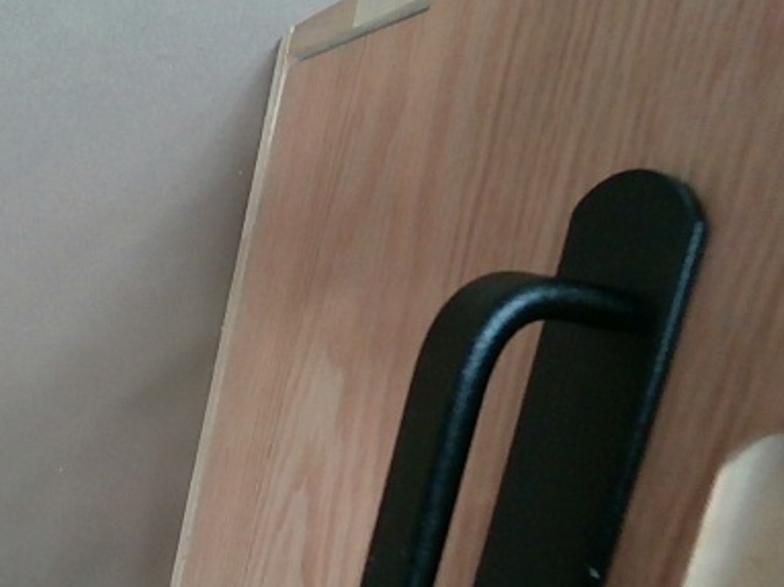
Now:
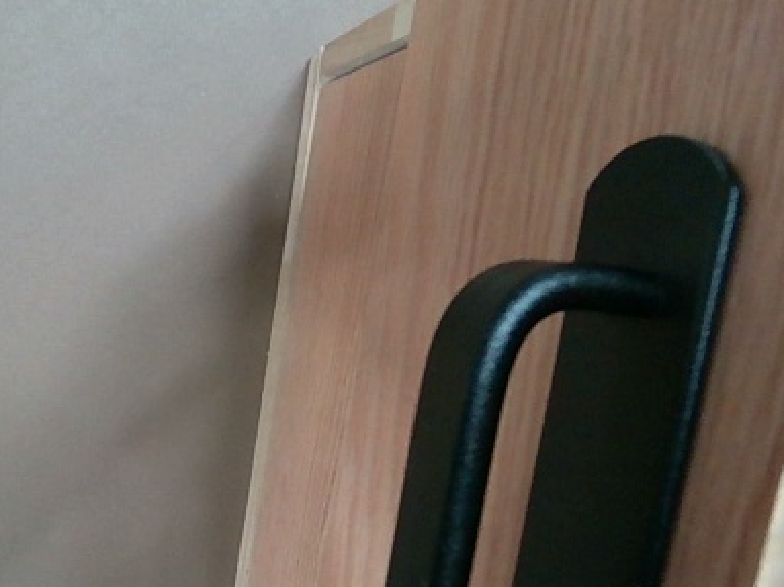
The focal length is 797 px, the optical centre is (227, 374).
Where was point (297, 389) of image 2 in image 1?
[245, 364]
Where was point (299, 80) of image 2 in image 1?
[268, 60]
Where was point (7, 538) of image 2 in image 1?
out of view
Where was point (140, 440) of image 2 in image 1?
[90, 405]
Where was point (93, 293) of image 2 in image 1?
[51, 257]
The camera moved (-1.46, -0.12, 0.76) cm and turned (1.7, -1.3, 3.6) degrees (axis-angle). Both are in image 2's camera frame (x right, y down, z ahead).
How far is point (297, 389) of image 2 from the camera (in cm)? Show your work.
In image 1: (245, 364)
Lens distortion: small
Without the rotation = (245, 364) rotated by (-1.7, 1.3, -3.6) degrees = (263, 386)
Shift in x = 263 - 297 = -34 px
Pixels from centre = 263 - 227 = 36 px
Depth = (focal length * move right - pixels from centre * move ahead) / shift = (797 * (-1.46) - 36 * 0.76) / (-34) = (-1163.62 - 27.36) / (-34) = -1190.98 / (-34) = 35.0 cm
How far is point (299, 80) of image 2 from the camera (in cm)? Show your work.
In image 1: (268, 60)
Lens distortion: small
Without the rotation = (268, 60) rotated by (-1.7, 1.3, -3.6) degrees = (267, 84)
Shift in x = 267 - 299 = -32 px
Pixels from centre = 267 - 227 = 40 px
Depth = (focal length * move right - pixels from centre * move ahead) / shift = (797 * (-1.46) - 40 * 0.76) / (-32) = (-1163.62 - 30.4) / (-32) = -1194.02 / (-32) = 37.3 cm
